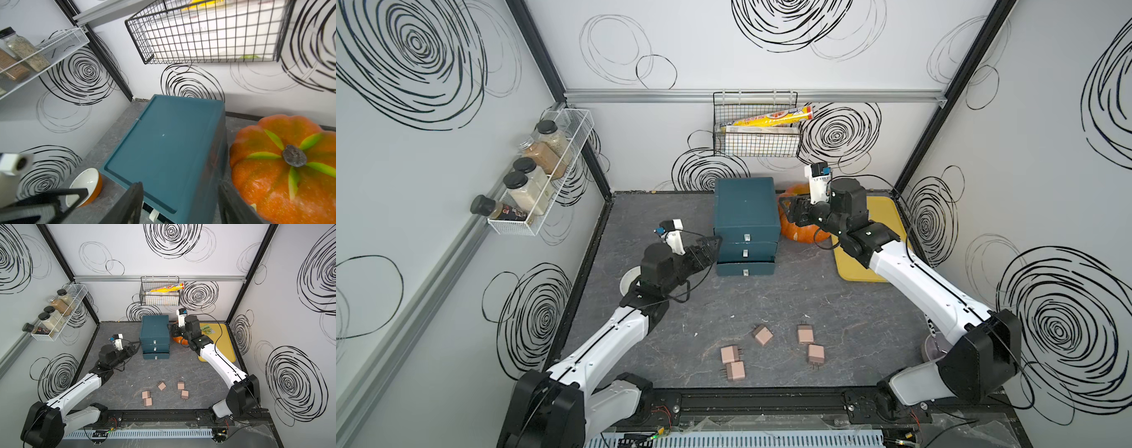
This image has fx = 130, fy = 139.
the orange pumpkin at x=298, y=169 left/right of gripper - Right.
